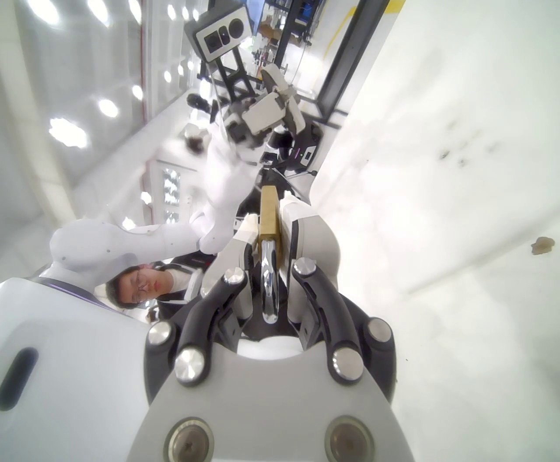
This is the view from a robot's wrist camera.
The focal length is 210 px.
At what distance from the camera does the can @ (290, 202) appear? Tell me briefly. The camera can't see the can from here.
